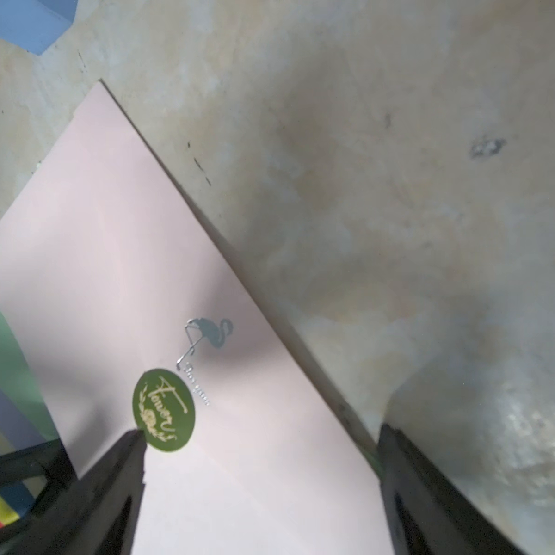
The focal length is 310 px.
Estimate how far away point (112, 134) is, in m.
0.13
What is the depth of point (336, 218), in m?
0.10
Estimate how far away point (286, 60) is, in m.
0.10
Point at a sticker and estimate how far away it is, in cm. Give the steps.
Pixel: (163, 410)
Endpoints: (164, 369), (164, 452)
Span in pixels = 452 - 369 = 83 px
True span ≈ 3.5 cm
Depth = focal length * true span / span in pixels = 310 * 3.5 / 83 = 13.1 cm
